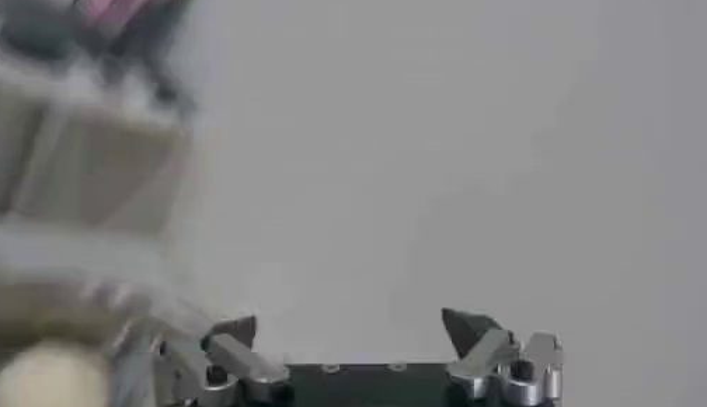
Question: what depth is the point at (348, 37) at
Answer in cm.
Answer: About 61.3 cm

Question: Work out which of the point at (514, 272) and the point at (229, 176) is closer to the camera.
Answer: The point at (514, 272)

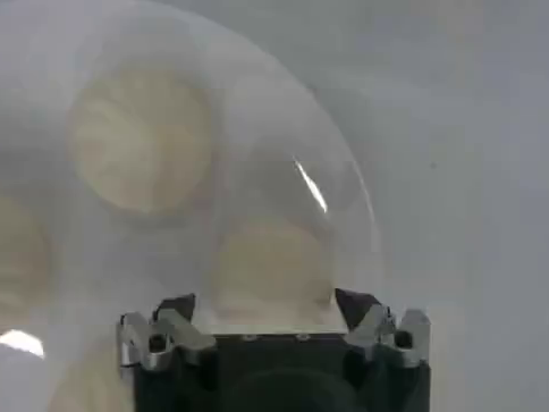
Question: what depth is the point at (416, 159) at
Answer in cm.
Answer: About 28.9 cm

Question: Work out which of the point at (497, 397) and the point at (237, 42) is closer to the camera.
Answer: The point at (237, 42)

